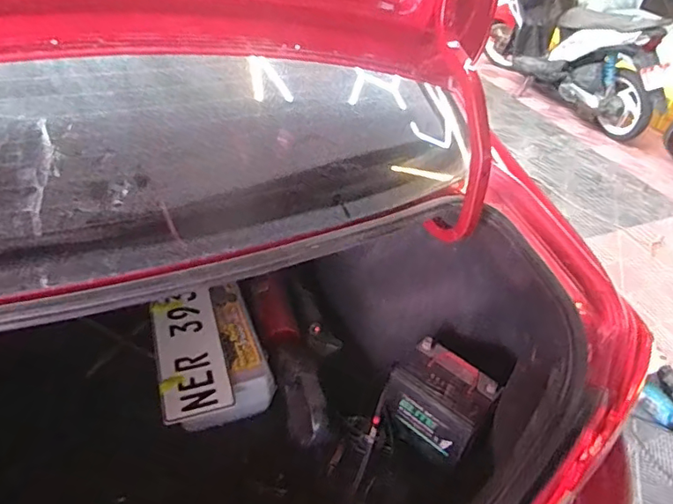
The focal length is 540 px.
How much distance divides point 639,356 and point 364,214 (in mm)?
463

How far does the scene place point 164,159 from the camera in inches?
26.71

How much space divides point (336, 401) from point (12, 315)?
848mm

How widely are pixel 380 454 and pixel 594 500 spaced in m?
0.413

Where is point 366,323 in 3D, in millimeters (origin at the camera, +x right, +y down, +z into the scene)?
(72, 171, 1274)

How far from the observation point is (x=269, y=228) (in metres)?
0.703

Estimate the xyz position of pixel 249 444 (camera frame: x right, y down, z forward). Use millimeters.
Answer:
(-188, 418, 1161)

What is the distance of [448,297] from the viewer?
3.784 ft

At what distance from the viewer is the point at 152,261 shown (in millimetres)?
636

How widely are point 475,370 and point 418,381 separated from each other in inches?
5.41

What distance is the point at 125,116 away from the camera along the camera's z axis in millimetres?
684

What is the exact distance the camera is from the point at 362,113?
843mm

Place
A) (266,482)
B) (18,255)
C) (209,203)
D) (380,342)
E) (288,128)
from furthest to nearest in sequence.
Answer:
(380,342) > (266,482) > (288,128) > (209,203) > (18,255)

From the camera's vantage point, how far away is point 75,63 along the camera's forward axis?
69.6 cm

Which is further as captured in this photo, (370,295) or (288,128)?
(370,295)

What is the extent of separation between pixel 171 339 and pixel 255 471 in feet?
1.098

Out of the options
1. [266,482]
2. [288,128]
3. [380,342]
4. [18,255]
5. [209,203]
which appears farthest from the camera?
[380,342]

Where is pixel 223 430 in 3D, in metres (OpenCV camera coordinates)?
(-0.251, 0.396, 1.187)

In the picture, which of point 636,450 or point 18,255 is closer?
point 18,255

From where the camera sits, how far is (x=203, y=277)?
2.067ft

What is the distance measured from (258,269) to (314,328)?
2.253 ft

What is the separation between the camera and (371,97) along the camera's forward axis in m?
0.861
